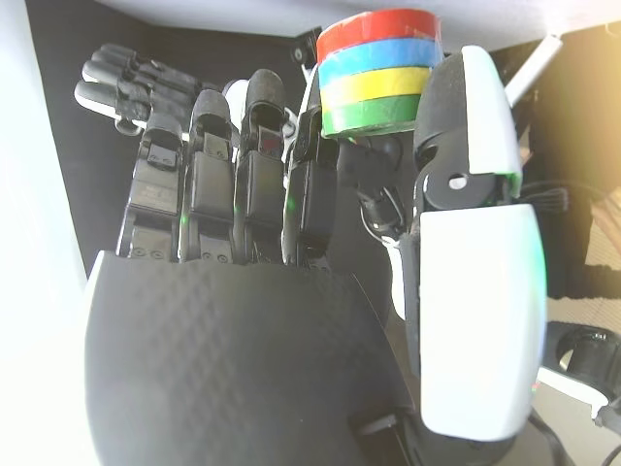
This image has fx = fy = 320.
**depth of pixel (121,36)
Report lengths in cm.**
About 47.5 centimetres.

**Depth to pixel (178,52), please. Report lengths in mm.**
About 557 millimetres.

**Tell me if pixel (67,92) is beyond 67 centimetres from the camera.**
No.

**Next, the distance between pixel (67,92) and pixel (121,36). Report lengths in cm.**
It's about 14.7 centimetres.

